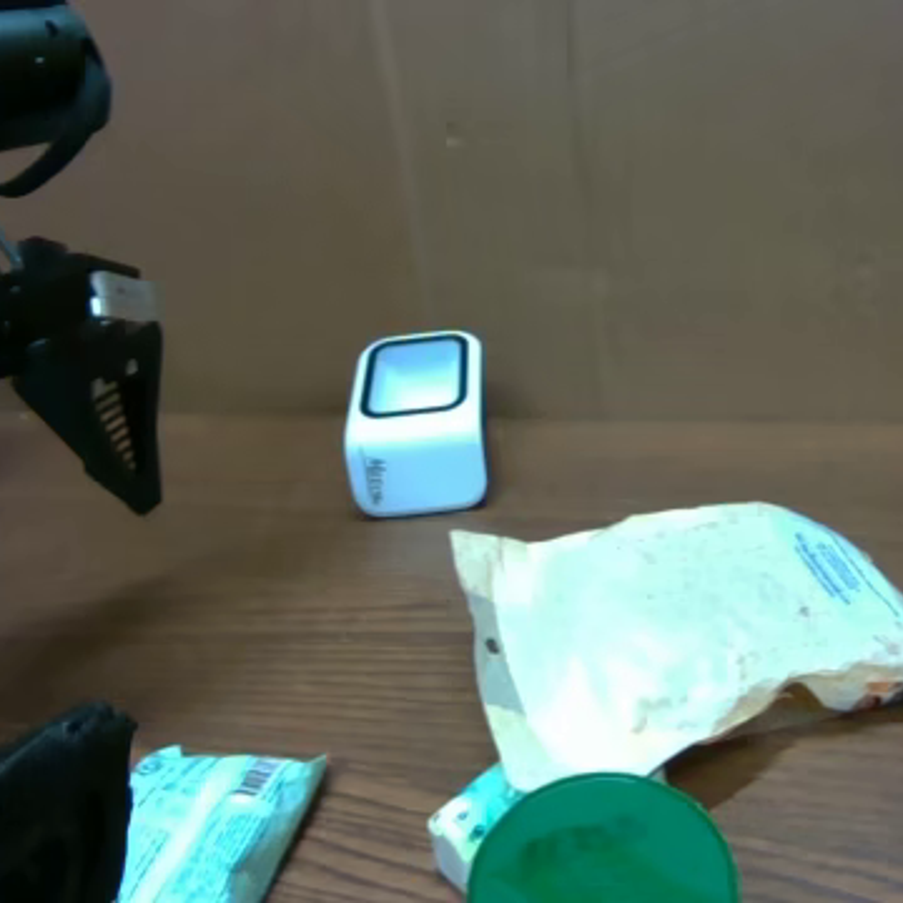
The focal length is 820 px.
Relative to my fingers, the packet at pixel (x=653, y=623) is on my right.
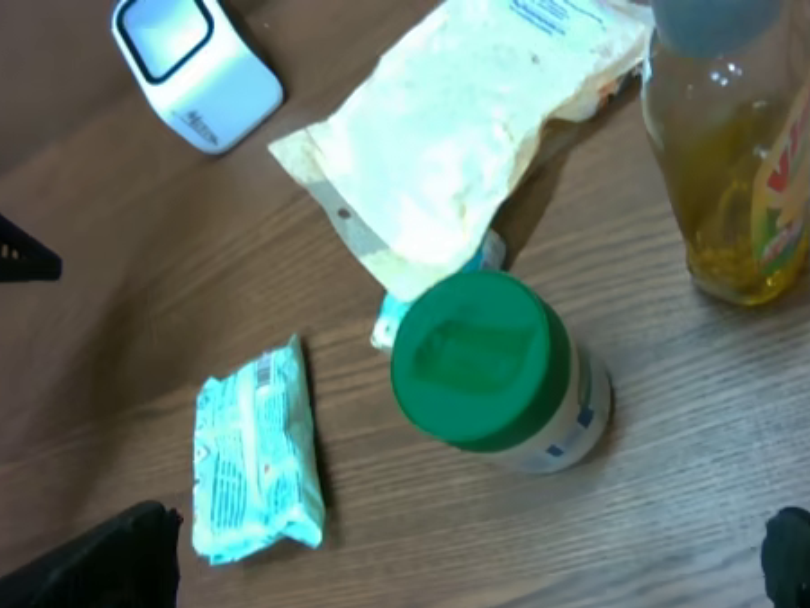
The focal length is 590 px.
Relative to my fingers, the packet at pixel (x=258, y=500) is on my left.
